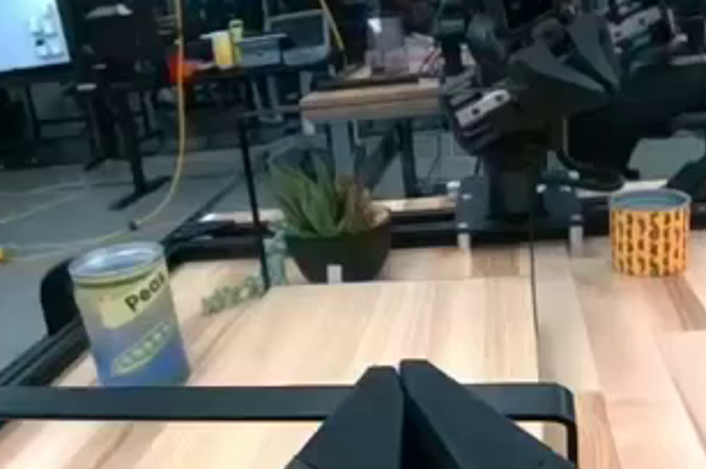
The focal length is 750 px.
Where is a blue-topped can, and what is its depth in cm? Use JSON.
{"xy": [120, 272], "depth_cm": 52.6}
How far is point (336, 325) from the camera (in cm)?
49.9
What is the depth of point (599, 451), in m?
0.406
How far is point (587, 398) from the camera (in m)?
0.457
